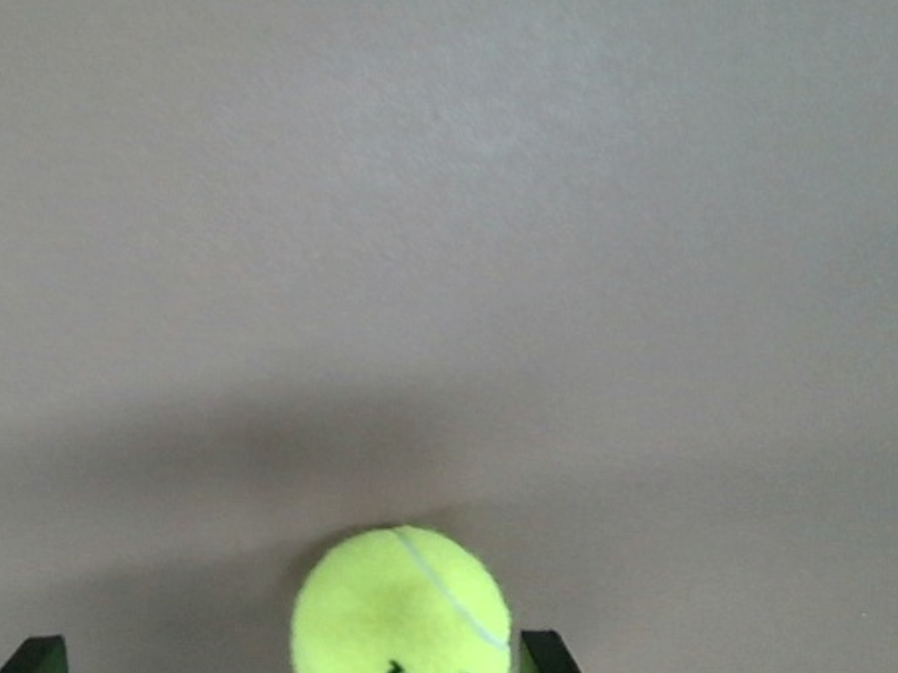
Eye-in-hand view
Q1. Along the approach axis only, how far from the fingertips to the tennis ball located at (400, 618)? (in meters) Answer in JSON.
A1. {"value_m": 0.053}

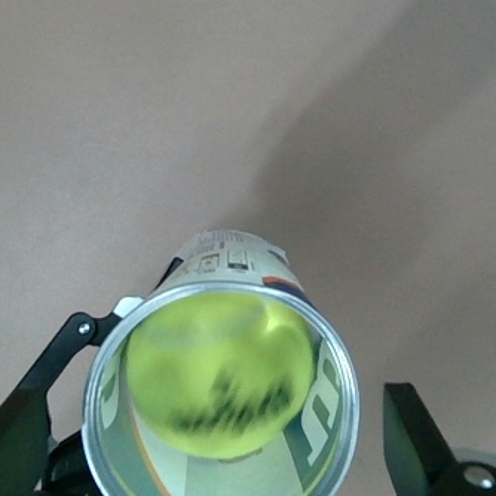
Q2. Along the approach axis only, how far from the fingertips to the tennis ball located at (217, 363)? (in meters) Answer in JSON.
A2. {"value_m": 0.043}

